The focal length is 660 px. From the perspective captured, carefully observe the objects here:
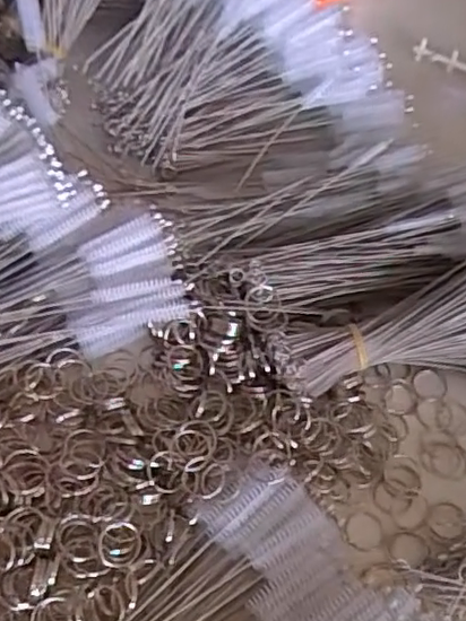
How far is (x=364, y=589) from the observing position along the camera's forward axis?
32.9 cm

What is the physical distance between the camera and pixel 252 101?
56.6 cm

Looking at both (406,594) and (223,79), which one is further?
(223,79)

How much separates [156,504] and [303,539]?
88 mm

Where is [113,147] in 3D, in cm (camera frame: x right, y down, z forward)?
(-9.5, -12.7, 54.8)

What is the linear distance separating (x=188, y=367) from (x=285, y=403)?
0.069 m

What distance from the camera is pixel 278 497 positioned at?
1.210 ft

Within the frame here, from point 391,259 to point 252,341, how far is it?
0.118m

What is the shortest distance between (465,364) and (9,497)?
30.2 centimetres

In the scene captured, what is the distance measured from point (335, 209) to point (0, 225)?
23.5 centimetres

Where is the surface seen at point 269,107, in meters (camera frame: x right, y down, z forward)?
(0.030, -0.162, 0.566)

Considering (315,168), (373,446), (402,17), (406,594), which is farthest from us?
(402,17)

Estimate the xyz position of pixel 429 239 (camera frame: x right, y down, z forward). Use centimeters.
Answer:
(13.5, -4.7, 46.5)

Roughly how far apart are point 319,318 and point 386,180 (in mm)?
126

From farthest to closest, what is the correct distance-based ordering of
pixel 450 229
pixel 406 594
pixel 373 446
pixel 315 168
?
pixel 315 168, pixel 450 229, pixel 373 446, pixel 406 594

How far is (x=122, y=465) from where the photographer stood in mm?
382

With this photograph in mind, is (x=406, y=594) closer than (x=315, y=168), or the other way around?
(x=406, y=594)

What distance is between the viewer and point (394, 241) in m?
0.466

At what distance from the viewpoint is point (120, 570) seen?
0.349m

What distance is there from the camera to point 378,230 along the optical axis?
468 millimetres

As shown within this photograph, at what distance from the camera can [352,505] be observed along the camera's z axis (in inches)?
15.57

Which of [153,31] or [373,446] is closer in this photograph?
[373,446]

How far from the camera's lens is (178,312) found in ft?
1.416
